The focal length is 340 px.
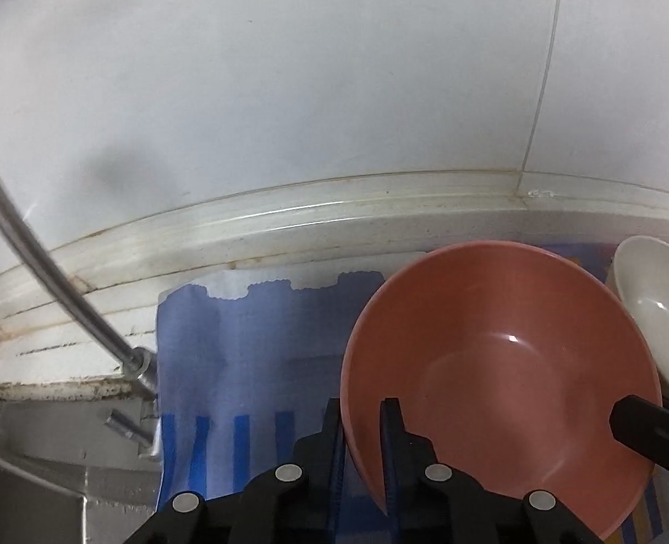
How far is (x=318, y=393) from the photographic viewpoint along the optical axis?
0.158m

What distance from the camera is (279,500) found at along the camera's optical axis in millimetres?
62

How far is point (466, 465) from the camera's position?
0.117 metres

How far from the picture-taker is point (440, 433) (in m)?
0.127

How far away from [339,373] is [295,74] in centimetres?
14.6

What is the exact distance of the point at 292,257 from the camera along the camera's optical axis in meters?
0.197

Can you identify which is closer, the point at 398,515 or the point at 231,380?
the point at 398,515

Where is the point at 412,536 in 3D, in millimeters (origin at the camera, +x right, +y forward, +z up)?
(16, 55, -56)

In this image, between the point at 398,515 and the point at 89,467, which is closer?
the point at 398,515

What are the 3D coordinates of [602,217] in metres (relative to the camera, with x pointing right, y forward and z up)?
(0.192, 0.189, 0.049)

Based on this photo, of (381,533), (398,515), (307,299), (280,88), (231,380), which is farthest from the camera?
(307,299)

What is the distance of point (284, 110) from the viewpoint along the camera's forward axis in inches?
5.88

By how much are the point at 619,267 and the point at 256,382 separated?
21.3 centimetres

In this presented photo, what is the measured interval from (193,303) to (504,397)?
0.539ft

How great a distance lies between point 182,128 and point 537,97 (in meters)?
0.185

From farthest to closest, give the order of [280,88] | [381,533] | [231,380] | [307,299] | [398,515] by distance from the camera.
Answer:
[307,299] > [231,380] > [280,88] > [381,533] > [398,515]

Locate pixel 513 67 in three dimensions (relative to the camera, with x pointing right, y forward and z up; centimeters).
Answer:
(8.6, 13.2, 10.9)

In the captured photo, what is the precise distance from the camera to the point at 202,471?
0.134 meters

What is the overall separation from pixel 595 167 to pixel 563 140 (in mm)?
41

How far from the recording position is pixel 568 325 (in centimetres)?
12.8

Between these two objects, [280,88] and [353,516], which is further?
[280,88]

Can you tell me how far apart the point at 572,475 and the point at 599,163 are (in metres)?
0.197

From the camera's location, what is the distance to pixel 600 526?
60 mm
